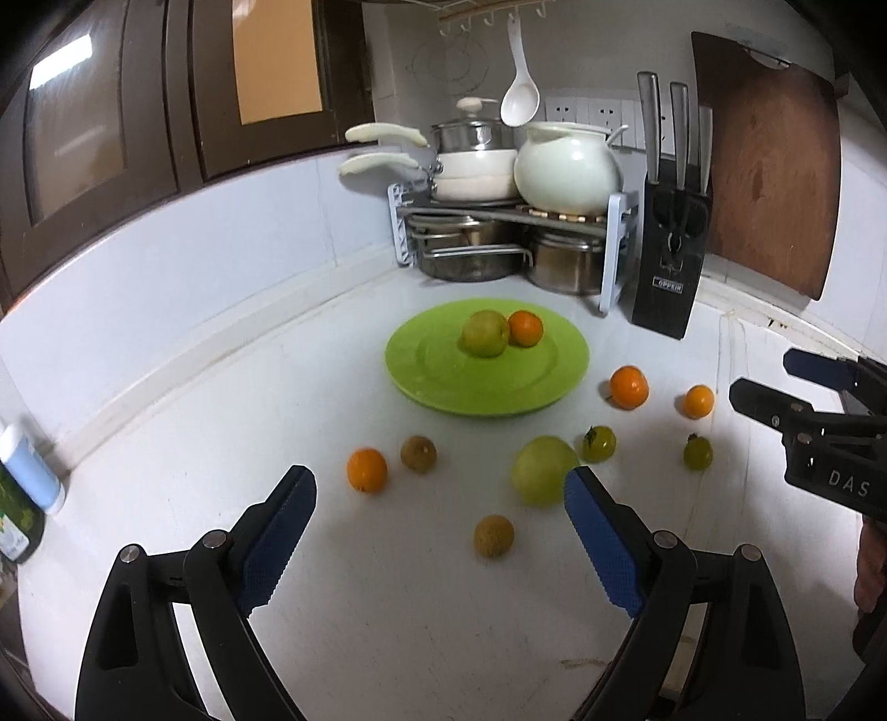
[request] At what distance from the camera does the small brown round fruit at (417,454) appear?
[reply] Looks like 251 millimetres.
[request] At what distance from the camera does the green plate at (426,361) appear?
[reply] Looks like 374 millimetres.
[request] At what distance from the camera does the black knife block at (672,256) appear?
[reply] Looks like 331 millimetres.
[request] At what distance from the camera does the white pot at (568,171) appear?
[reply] Looks like 344 millimetres.
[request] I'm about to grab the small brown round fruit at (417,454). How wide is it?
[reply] About 28 millimetres across.
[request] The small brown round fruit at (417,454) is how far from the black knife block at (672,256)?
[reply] Roughly 378 millimetres in a straight line.
